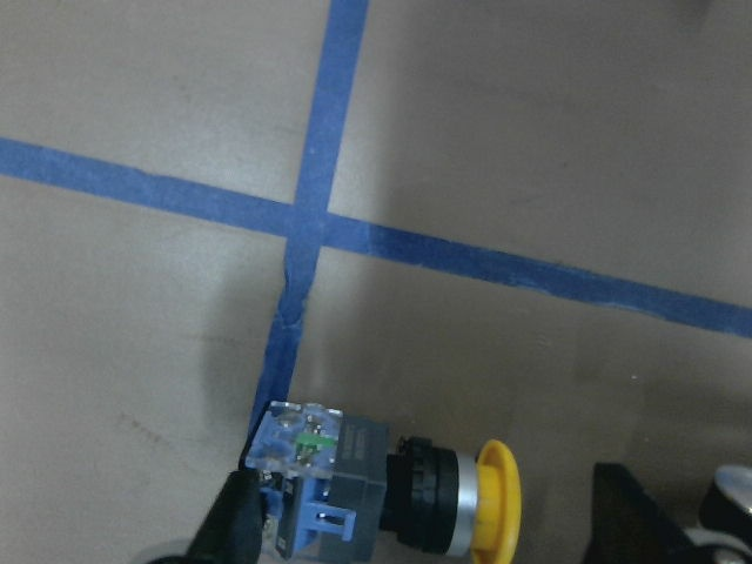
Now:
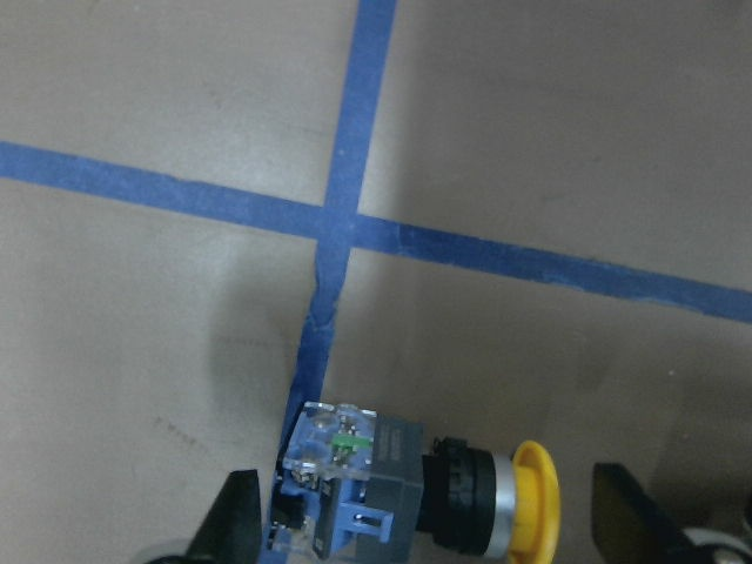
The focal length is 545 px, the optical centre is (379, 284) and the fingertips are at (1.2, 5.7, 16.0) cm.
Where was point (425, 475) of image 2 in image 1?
[388, 473]
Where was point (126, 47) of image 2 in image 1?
[95, 39]
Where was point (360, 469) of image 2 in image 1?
[323, 468]
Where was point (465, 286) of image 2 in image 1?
[434, 287]
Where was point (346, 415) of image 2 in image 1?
[312, 414]
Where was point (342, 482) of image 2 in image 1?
[305, 481]
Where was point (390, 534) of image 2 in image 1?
[353, 532]
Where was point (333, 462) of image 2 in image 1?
[296, 461]
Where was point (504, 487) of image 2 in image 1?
[467, 485]
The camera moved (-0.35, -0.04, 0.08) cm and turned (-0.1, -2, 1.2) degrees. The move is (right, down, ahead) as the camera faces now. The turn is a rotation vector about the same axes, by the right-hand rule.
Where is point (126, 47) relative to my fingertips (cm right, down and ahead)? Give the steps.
Same point in image 1: (95, 39)
Lens distortion: small
Without the rotation = (95, 39) rotated by (0.1, 2, -1.2) degrees = (114, 48)
Disparity in x = 114 - 126 = -12 px
Pixels from centre = 114 - 379 = -265 px
Depth = (focal length · move right - pixels from centre · move ahead) / disparity = (545 · (-0.35) - (-265) · 0.08) / (-12) = (-190.75 - (-21.2)) / (-12) = -169.55 / (-12) = 14.1 cm
Right of the camera = (x - centre x) · depth / focal length = (126 - 379) · 14.1 / 545 = -6.5 cm
Down from the camera = (y - centre y) · depth / focal length = (47 - 284) · 14.1 / 545 = -6.1 cm
From the fingertips = (right, down, depth) - fingertips = (-6.5, -6.1, 14.1) - (1.2, 5.7, 16.0) = (-7.7, -11.8, -1.9) cm
Between the fingers? no
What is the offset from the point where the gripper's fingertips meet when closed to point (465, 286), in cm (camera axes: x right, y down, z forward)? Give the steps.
Same point in image 1: (434, 287)
Lens distortion: small
Without the rotation = (434, 287) rotated by (0.1, 2, -1.2) degrees = (453, 285)
Disparity in x = 453 - 465 = -12 px
Pixels from centre = 453 - 379 = 74 px
Depth = (focal length · move right - pixels from centre · move ahead) / disparity = (545 · (-0.35) - 74 · 0.08) / (-12) = (-190.75 - 5.92) / (-12) = -196.67 / (-12) = 16.4 cm
Right of the camera = (x - centre x) · depth / focal length = (465 - 379) · 16.4 / 545 = 2.6 cm
Down from the camera = (y - centre y) · depth / focal length = (286 - 284) · 16.4 / 545 = 0.1 cm
From the fingertips = (right, down, depth) - fingertips = (2.6, 0.1, 16.4) - (1.2, 5.7, 16.0) = (1.4, -5.6, 0.4) cm
Between the fingers? no
